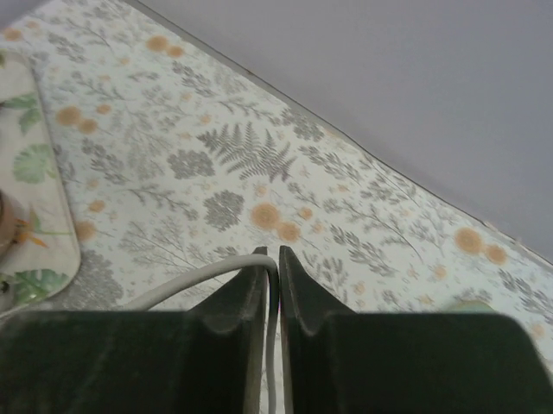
Check if point (x=317, y=236) is closer to camera than point (x=289, y=97). Yes or no? -> yes
Is point (x=433, y=42) nearer the camera than point (x=284, y=28), or is it the reverse? Reply in plain English. -> Depth-wise, of point (x=433, y=42) and point (x=284, y=28), the nearer is point (x=433, y=42).
Is point (x=307, y=118) less than 20 cm out from the lens? Yes or no? -> no
